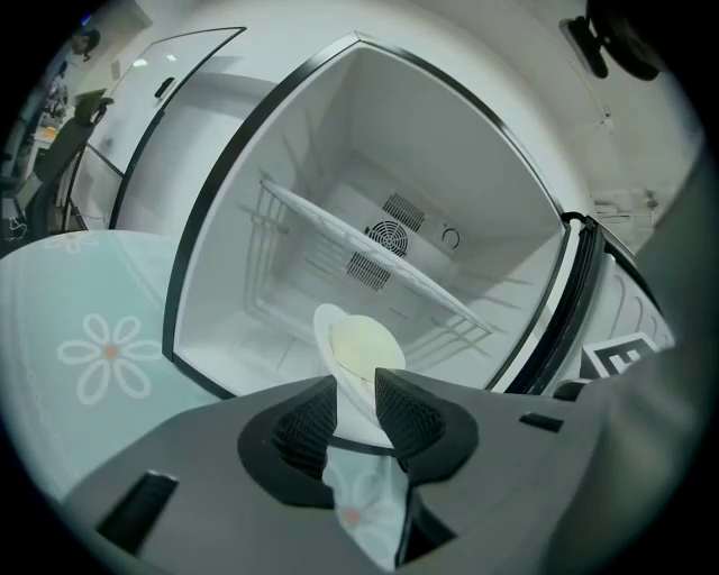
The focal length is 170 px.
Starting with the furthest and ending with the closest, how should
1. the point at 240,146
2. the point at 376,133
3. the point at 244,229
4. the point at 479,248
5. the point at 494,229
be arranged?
the point at 479,248
the point at 494,229
the point at 376,133
the point at 244,229
the point at 240,146

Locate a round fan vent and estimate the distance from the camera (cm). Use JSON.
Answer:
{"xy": [390, 238], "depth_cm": 31.9}

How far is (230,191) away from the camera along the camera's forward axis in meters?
0.108

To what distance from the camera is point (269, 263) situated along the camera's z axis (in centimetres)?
27.6

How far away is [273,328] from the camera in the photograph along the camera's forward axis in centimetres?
28.4

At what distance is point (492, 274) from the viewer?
0.250m

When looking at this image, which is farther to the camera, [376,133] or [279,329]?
[279,329]

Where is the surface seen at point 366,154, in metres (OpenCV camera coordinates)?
(0.013, -0.250, 0.270)

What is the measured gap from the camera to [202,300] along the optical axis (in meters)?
0.143

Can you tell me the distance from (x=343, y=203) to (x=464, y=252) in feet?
0.906

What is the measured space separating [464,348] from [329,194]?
35.3cm

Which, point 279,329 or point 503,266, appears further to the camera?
point 279,329

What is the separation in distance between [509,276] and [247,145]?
0.360m

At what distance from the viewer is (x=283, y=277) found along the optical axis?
313 millimetres

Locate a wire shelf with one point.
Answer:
(371, 253)

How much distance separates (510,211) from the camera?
0.197 m

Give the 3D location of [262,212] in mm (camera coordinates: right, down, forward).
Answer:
(-113, -87, 171)

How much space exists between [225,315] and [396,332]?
31.9 centimetres

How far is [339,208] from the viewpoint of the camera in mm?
298
